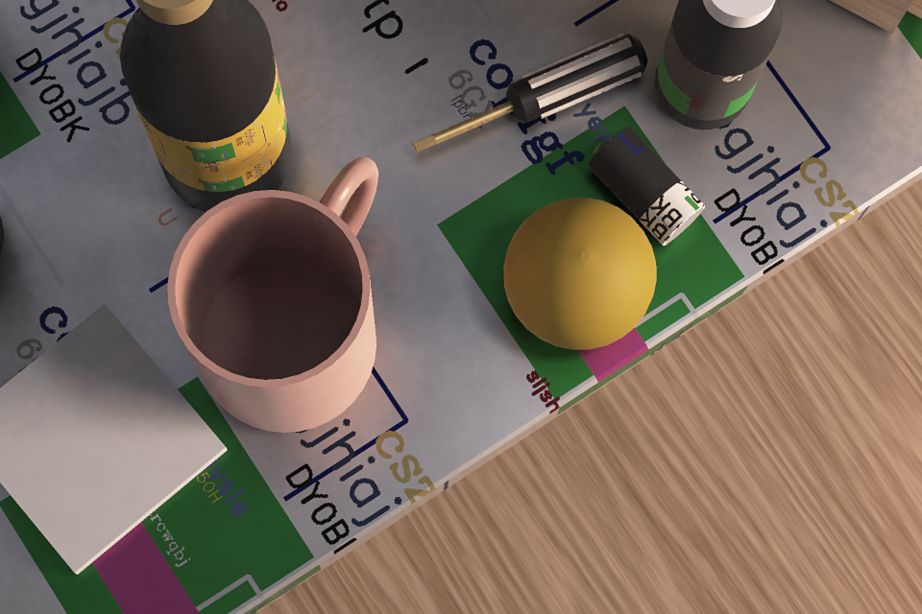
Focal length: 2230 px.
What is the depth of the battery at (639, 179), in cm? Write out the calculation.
Real size: about 5.2 cm
Opposite edges: (605, 143), (686, 228)
Size in the image = sqrt((686 - 605)^2 + (228 - 143)^2) = 117 px
Distance from the camera = focal length * real size / size in the image = 2230 * 5.2 / 117 = 99.1 cm
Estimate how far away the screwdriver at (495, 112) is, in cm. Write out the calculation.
Real size: about 11.3 cm
Opposite edges: (414, 147), (644, 49)
Size in the image = sqrt((644 - 414)^2 + (147 - 49)^2) = 250 px
Distance from the camera = focal length * real size / size in the image = 2230 * 11.3 / 250 = 100.8 cm
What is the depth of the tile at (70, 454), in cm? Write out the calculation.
Real size: about 8.4 cm
Opposite edges: (15, 500), (165, 376)
Size in the image = sqrt((165 - 15)^2 + (500 - 376)^2) = 195 px
Distance from the camera = focal length * real size / size in the image = 2230 * 8.4 / 195 = 96.1 cm
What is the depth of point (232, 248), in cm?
95.6
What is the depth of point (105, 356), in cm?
98.8
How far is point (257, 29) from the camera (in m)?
0.874
